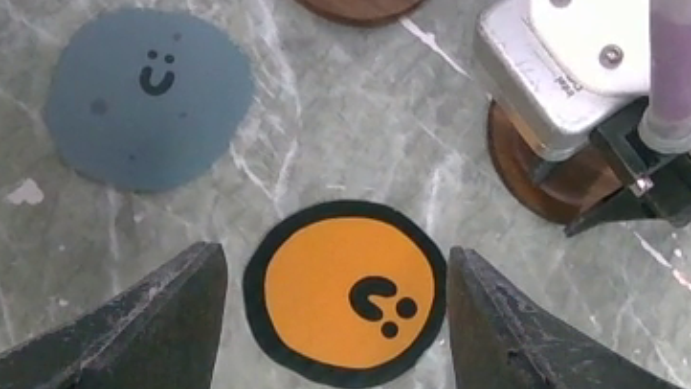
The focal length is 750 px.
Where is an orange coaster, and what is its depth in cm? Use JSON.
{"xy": [347, 278], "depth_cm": 33.1}
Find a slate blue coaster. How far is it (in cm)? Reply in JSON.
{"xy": [150, 87], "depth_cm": 33.3}
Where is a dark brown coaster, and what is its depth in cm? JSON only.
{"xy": [584, 181], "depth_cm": 34.4}
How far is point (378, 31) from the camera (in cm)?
36.4
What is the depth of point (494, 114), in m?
0.36
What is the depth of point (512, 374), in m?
0.09
